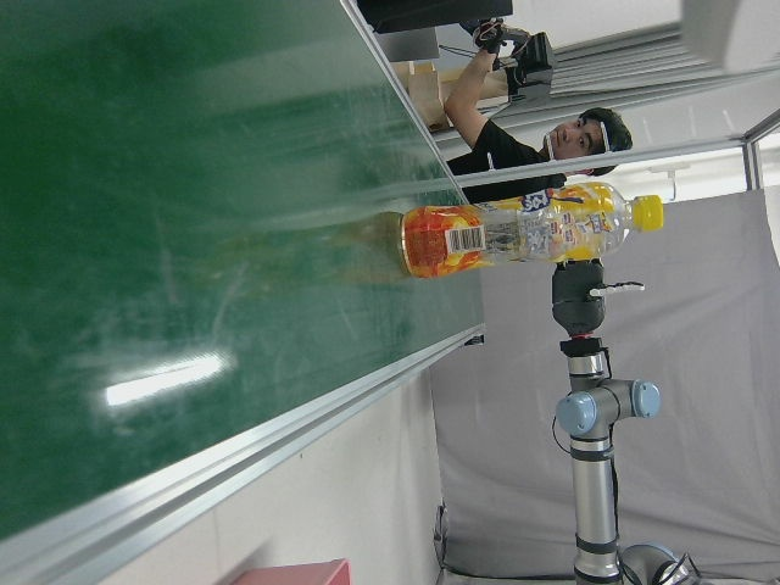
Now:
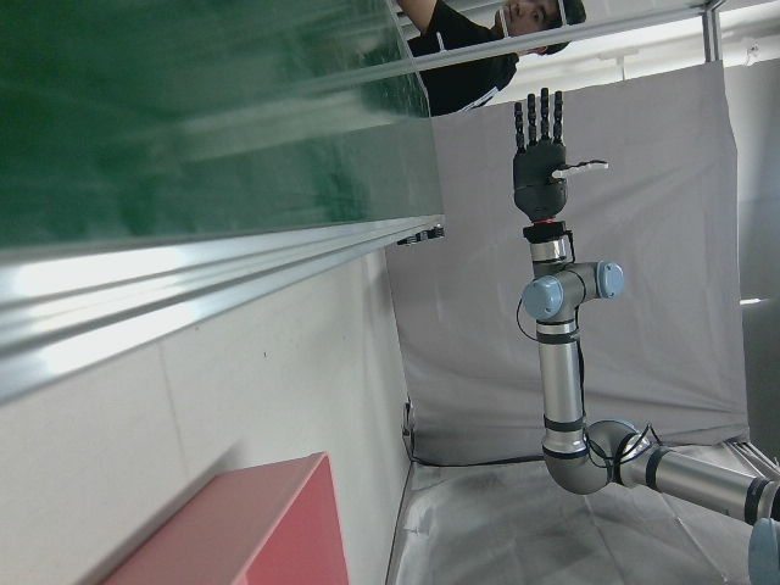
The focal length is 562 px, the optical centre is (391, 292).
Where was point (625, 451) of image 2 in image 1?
[661, 580]
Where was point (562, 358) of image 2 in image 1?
[595, 477]
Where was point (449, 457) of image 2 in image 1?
[480, 567]
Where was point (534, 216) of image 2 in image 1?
[572, 330]
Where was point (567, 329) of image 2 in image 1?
[600, 447]
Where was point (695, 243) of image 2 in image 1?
[740, 364]
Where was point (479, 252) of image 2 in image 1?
[519, 358]
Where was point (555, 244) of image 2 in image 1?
[592, 359]
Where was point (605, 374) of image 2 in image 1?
[646, 494]
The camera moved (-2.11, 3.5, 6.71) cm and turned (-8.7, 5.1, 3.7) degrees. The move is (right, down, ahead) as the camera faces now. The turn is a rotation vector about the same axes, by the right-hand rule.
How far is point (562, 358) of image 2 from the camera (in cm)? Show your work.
Same point in image 1: (595, 477)
Lens distortion: small
With the camera's turn undone = (595, 477) rotated by (8.7, -5.1, -3.7) degrees = (542, 372)
Parallax in x = 542 - 562 = -20 px
Pixels from centre = 542 - 391 = 151 px
Depth = (focal length · move right - pixels from centre · move ahead) / parallax = (562 · (-2.11) - 151 · 6.71) / (-20) = (-1185.82 - 1013.21) / (-20) = -2199.03 / (-20) = 110.0 cm
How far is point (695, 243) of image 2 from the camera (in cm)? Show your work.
Same point in image 1: (740, 364)
Lens distortion: small
With the camera's turn undone = (740, 364) rotated by (8.7, -5.1, -3.7) degrees = (674, 257)
Parallax in x = 674 - 695 = -21 px
Pixels from centre = 674 - 391 = 283 px
Depth = (focal length · move right - pixels from centre · move ahead) / parallax = (562 · (-2.11) - 283 · 6.71) / (-21) = (-1185.82 - 1898.93) / (-21) = -3084.75 / (-21) = 146.9 cm
